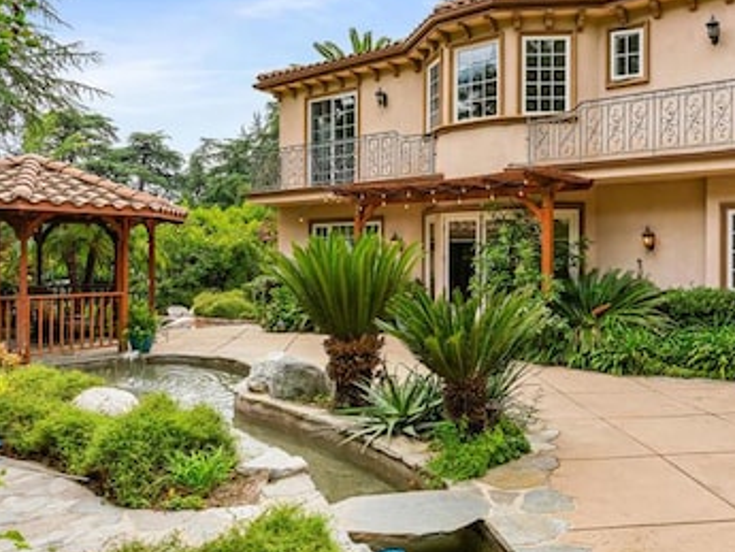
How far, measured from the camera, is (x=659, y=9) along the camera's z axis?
35.6ft

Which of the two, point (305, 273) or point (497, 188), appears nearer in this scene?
point (305, 273)

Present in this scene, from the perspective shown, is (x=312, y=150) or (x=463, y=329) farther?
(x=312, y=150)

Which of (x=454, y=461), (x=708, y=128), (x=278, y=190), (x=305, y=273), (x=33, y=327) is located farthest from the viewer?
(x=278, y=190)

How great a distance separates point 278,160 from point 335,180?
6.45ft

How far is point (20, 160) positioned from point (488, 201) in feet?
27.3

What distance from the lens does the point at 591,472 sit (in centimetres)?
510

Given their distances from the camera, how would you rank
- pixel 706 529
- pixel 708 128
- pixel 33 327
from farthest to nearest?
pixel 33 327
pixel 708 128
pixel 706 529

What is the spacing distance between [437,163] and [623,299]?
16.2 ft

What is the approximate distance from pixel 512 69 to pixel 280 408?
304 inches

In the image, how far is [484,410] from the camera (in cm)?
595

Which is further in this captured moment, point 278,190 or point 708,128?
point 278,190

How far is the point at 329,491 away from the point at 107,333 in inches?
334

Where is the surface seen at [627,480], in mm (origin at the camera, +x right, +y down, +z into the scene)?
(1998, 1566, 4867)

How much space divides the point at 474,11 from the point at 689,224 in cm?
559

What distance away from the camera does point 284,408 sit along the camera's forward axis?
7935 millimetres

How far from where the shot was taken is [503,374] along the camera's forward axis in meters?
6.27

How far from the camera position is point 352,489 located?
578 cm

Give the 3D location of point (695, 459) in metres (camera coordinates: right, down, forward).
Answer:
(2.76, 1.54, 5.25)

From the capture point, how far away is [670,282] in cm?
1105

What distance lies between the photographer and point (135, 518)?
431cm

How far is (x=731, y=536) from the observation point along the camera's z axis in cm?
380

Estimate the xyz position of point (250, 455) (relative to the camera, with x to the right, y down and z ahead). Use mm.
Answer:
(-892, 1404, 5416)
